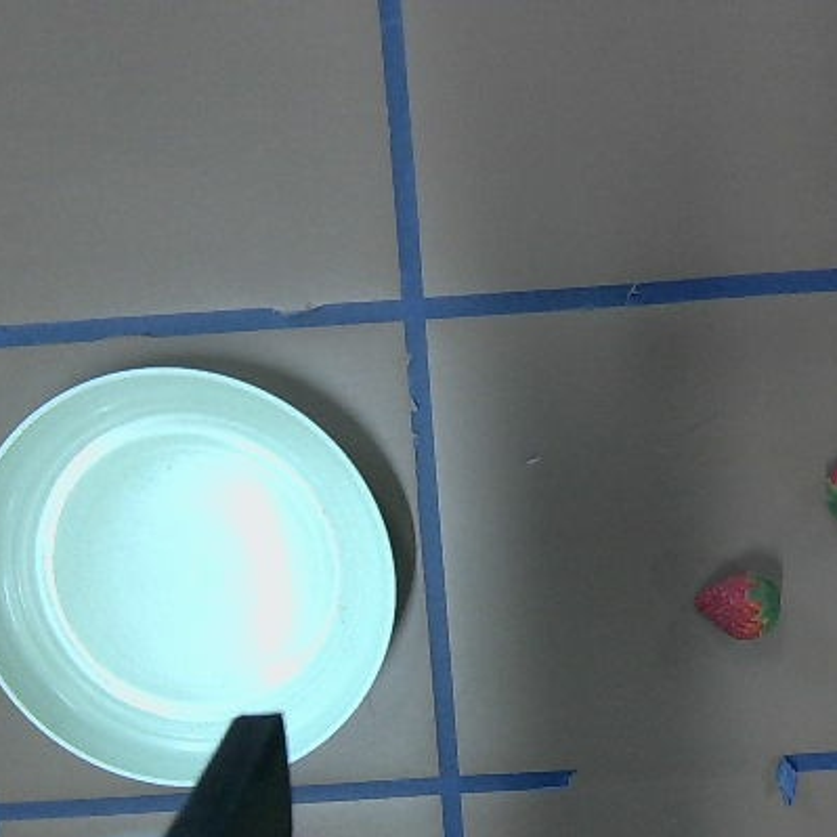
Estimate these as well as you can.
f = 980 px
To line up with the plate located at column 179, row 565, the gripper must shift left.
Seen from the camera, the plate lies at a depth of forty-seven centimetres.
